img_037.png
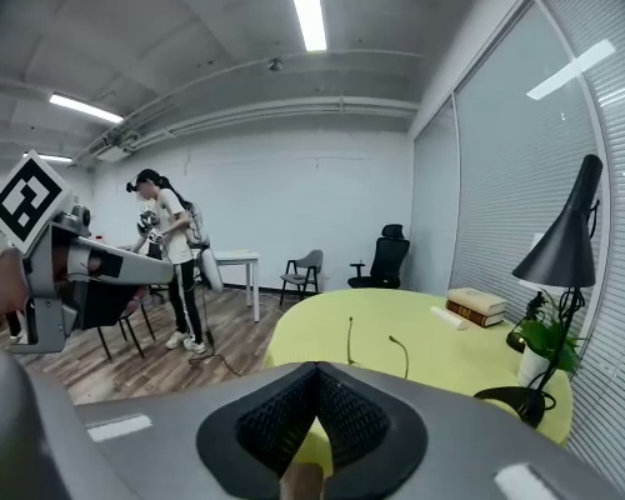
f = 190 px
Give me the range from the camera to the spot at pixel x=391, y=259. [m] 2.31 m
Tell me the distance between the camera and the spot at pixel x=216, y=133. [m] 2.96 m
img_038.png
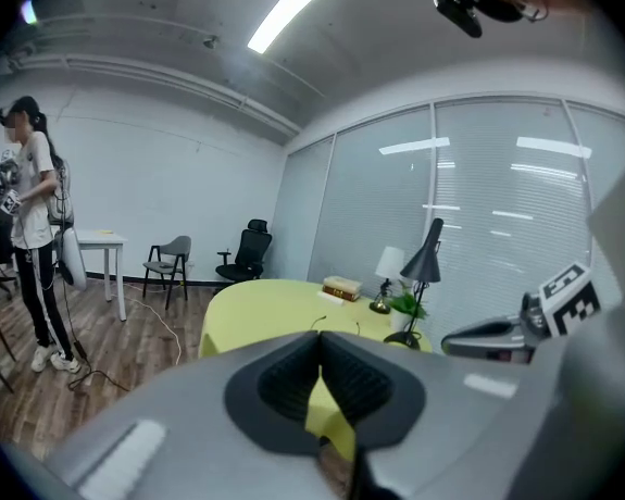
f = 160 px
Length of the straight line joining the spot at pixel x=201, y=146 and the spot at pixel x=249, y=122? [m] 0.92 m
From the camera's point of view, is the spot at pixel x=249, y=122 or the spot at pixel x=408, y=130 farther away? the spot at pixel x=249, y=122
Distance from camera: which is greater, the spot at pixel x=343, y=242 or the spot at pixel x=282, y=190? the spot at pixel x=282, y=190
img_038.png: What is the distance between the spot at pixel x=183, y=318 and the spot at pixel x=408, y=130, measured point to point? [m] 2.82 m
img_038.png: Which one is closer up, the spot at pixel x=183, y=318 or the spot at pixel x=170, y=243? the spot at pixel x=183, y=318
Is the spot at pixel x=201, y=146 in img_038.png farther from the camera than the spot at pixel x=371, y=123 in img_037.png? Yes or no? no
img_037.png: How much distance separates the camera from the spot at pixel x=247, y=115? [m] 2.36 m
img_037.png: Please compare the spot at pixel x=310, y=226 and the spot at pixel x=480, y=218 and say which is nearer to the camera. the spot at pixel x=480, y=218
